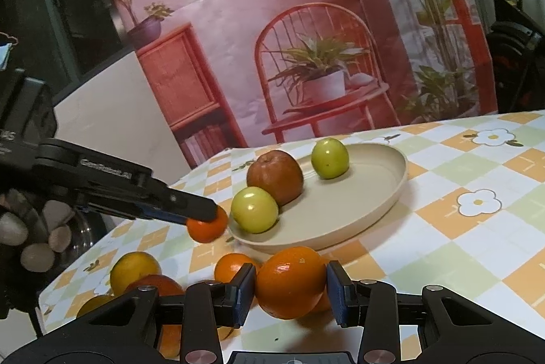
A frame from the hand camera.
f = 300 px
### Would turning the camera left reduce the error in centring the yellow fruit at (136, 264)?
yes

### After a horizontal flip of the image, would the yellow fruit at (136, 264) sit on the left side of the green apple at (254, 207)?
no

